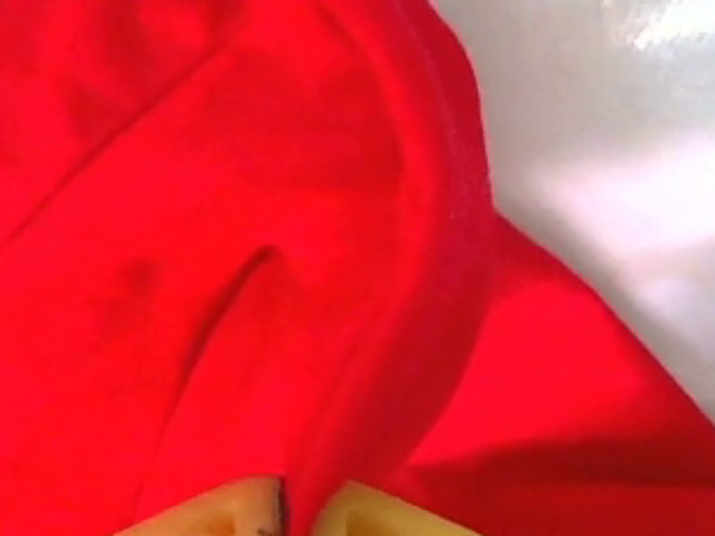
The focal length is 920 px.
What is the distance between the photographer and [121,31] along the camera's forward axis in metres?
0.121

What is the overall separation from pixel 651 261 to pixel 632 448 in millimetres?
25

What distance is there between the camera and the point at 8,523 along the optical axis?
0.482 feet

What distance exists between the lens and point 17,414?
0.141 m

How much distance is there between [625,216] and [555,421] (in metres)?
0.029

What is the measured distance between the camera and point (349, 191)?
0.123 meters

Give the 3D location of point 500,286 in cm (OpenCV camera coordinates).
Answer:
(1.9, 0.2, 12.5)

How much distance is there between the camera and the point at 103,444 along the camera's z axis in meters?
0.141

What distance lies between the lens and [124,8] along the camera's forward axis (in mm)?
120

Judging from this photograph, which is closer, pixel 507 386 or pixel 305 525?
pixel 305 525

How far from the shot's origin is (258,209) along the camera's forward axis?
126mm

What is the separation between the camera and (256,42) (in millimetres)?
120

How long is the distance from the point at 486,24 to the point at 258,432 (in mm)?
64

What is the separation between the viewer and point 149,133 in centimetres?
12.4

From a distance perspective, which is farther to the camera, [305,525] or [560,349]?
[560,349]

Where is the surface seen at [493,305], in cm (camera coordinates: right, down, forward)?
(1.8, 0.5, 12.5)

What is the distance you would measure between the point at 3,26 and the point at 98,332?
0.153ft

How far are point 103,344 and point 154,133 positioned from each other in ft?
0.111

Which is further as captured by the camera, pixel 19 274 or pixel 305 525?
pixel 19 274

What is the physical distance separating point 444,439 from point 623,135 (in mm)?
48

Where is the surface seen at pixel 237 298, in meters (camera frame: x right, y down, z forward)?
(-0.017, 0.004, 0.132)
